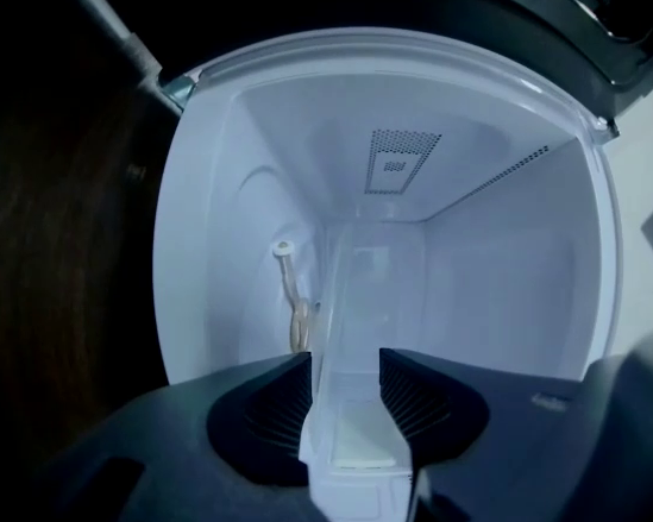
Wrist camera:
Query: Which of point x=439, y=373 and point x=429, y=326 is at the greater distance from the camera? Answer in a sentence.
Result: That would be point x=429, y=326.
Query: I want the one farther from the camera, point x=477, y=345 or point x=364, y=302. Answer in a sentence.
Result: Point x=364, y=302 is the more distant one.
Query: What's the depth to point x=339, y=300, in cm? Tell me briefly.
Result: Estimated at 29.7 centimetres.
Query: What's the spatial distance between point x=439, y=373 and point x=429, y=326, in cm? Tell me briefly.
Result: Straight line: 24.6 centimetres.
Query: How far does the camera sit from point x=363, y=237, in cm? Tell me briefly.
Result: About 30.1 centimetres.
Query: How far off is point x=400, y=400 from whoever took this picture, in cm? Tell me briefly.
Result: 6.8 centimetres, roughly.
